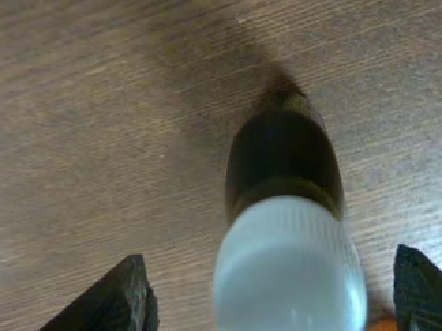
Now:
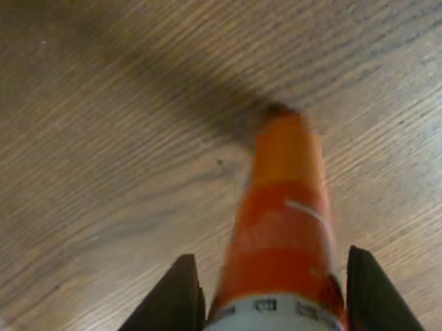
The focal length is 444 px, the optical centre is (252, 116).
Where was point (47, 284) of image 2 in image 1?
out of view
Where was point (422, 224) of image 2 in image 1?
out of view
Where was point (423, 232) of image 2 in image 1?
out of view
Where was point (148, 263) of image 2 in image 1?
out of view
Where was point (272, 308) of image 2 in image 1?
moved
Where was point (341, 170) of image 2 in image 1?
out of view
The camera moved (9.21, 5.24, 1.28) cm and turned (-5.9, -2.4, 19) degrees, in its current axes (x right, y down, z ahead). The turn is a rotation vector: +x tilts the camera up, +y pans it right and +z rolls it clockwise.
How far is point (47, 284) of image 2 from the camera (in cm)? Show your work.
In image 1: out of view, so can't triangulate
Estimated depth ≈ 22.8 cm
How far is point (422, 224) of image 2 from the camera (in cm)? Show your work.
In image 1: out of view, so can't triangulate
Estimated depth ≈ 21.3 cm
